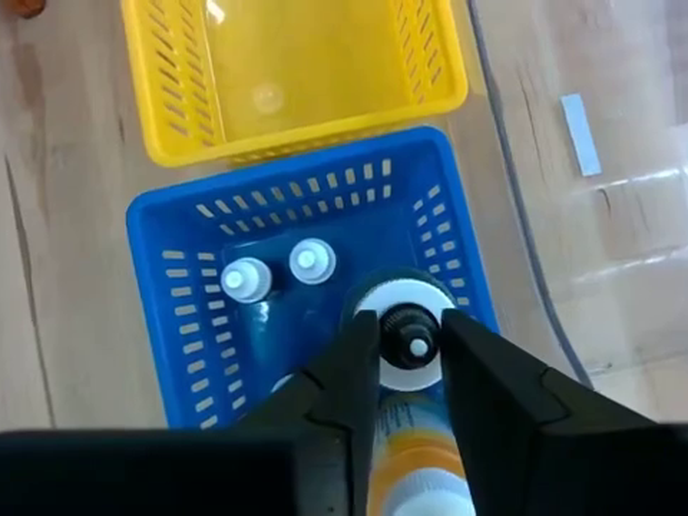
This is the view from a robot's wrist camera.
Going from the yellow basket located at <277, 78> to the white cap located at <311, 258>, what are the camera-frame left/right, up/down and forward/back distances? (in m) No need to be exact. right by 0.02, down by 0.08 and back by 0.05
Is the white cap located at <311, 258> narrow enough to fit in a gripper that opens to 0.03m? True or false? True
